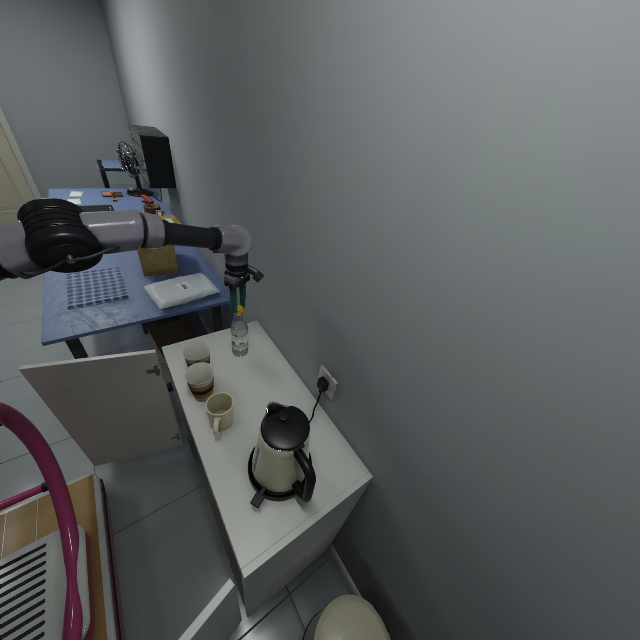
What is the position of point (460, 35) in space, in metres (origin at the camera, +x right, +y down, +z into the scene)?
(0.184, -0.374, 0.361)

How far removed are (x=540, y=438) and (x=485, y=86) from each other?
1.620ft

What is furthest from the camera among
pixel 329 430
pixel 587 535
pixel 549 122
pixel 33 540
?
pixel 33 540

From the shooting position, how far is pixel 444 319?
487mm

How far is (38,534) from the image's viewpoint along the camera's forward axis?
1.05 metres

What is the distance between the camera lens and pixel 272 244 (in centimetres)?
95.3

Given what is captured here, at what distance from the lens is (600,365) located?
0.33 metres

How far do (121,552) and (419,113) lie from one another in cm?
183.2

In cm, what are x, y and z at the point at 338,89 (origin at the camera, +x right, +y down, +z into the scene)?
(3.7, -45.8, 54.6)

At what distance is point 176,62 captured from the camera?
1.26 meters

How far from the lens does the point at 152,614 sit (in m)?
1.06

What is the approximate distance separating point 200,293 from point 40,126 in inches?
119.94

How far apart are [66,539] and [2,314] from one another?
2.08 metres

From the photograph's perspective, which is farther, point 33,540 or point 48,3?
point 48,3

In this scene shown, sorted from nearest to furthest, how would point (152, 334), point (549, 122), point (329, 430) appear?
1. point (549, 122)
2. point (329, 430)
3. point (152, 334)

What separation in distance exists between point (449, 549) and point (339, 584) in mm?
891

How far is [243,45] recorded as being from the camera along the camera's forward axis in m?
0.78

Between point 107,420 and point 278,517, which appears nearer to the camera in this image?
point 278,517

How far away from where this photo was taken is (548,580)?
0.46 m

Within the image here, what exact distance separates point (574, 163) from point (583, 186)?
0.03 meters

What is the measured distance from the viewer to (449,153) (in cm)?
40.9

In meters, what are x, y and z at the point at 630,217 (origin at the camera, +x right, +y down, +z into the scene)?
(0.320, -0.106, 0.283)
